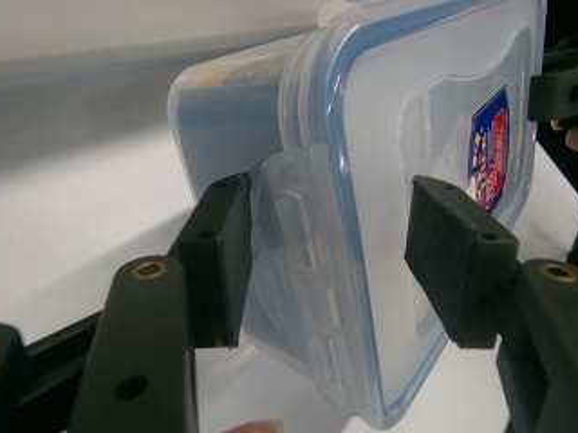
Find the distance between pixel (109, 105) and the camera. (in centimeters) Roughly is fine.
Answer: 20 cm
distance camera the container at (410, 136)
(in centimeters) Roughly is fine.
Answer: 13 cm
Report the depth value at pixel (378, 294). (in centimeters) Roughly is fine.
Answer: 11 cm
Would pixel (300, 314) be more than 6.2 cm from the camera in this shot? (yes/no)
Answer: Yes
